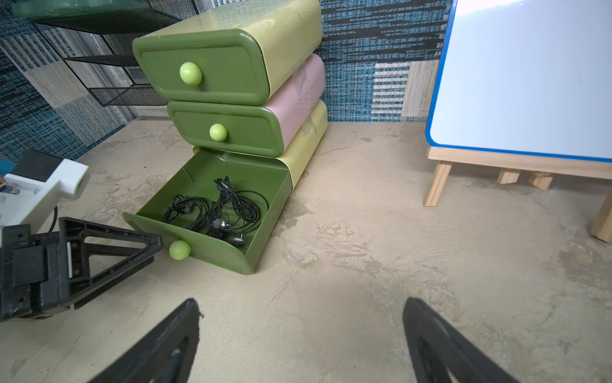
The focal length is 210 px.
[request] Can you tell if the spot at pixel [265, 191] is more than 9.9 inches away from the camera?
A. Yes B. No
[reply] A
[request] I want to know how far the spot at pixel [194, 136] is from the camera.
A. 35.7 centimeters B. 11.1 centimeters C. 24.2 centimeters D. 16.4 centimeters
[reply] A
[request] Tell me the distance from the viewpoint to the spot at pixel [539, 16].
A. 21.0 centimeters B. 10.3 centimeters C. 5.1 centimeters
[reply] A
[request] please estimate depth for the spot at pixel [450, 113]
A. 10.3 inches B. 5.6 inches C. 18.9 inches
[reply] A
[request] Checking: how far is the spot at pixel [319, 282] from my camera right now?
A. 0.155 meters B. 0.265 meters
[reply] B
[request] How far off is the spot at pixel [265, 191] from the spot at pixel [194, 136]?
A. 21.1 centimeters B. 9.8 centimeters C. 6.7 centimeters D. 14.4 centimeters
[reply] D
